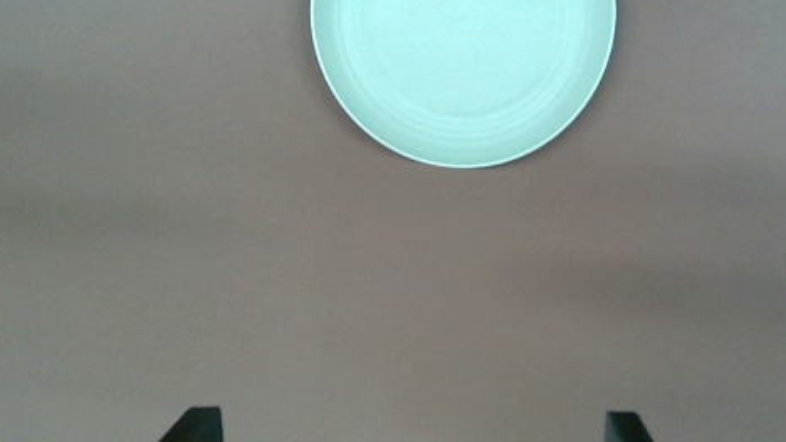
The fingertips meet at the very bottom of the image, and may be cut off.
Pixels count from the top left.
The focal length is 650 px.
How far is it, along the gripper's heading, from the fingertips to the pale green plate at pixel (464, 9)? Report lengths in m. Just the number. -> 0.357
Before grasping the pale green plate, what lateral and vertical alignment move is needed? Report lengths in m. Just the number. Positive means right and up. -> 0.015, 0.158
